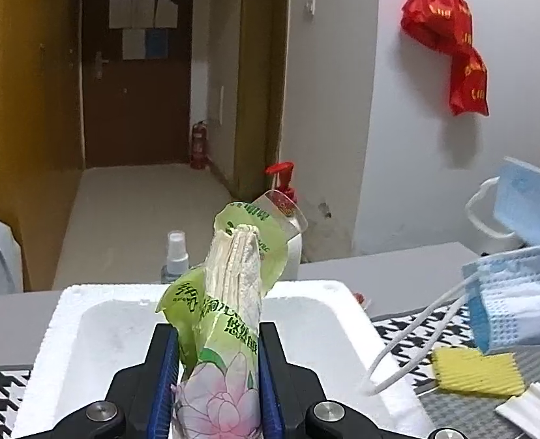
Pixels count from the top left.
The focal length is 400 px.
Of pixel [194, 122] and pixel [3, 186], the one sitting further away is pixel [194, 122].
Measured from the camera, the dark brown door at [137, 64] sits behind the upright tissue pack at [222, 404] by 3.299 meters.
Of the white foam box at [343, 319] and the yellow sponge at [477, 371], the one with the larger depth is the yellow sponge.
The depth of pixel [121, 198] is 2.898 meters.
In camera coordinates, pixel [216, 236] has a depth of 0.118 meters.
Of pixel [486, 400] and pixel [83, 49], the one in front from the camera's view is pixel [486, 400].
